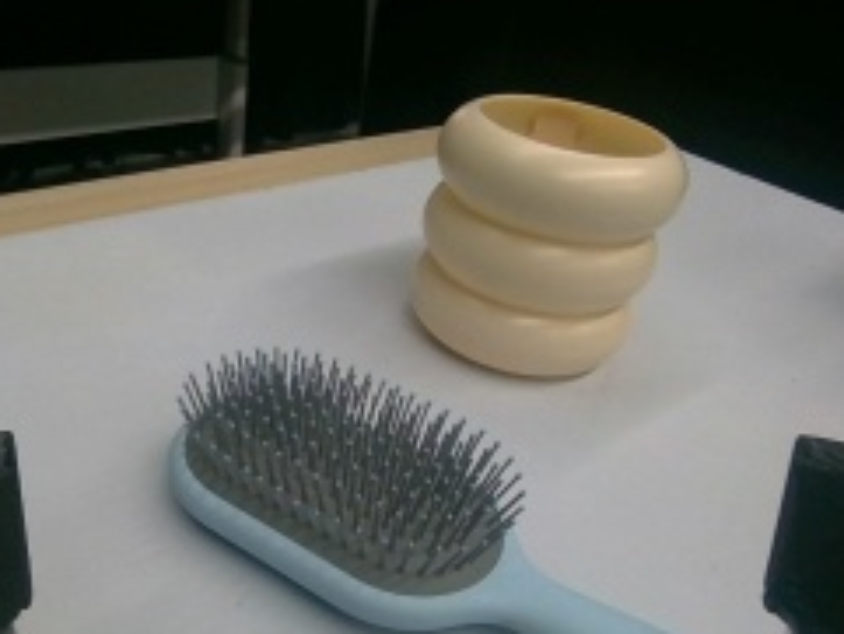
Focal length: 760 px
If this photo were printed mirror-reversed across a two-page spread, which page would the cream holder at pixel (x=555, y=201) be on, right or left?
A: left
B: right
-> A
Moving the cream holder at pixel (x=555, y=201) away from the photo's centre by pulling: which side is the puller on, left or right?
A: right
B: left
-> A
